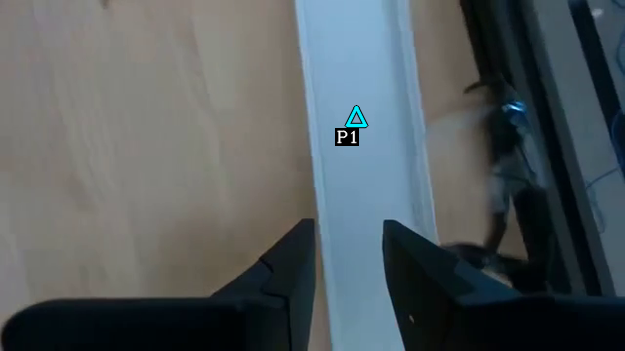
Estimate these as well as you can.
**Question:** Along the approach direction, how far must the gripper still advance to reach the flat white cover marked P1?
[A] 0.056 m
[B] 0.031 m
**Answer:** [A]

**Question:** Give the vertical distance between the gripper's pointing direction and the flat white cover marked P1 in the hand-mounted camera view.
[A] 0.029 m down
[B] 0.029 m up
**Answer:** [B]

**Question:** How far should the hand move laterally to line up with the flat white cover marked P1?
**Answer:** 0.009 m right

